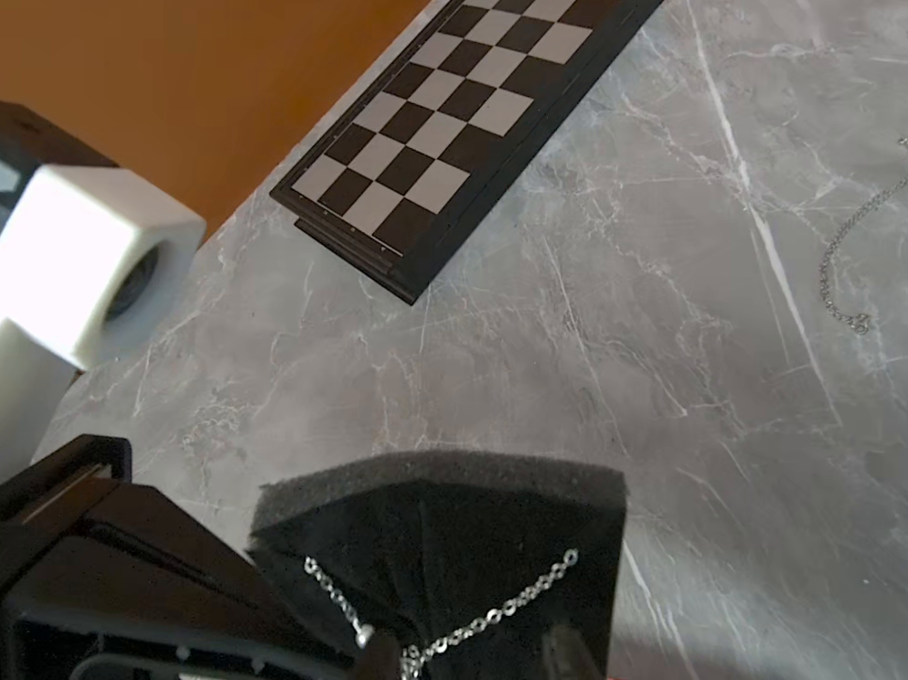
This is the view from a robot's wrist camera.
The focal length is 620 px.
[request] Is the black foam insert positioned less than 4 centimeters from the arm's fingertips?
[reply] yes
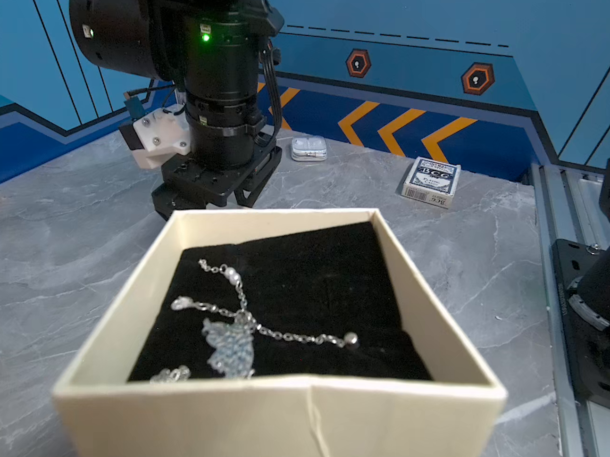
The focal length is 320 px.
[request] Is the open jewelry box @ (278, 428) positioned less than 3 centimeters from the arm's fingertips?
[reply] no
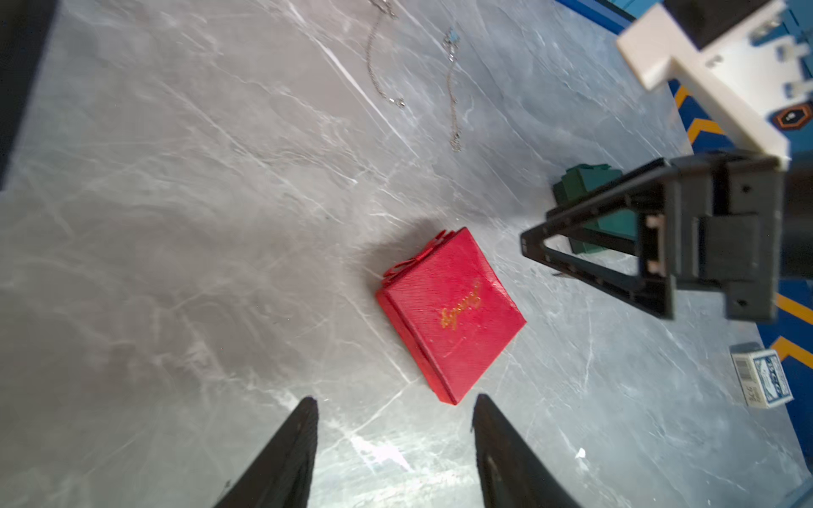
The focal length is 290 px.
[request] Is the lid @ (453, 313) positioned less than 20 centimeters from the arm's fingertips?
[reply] yes
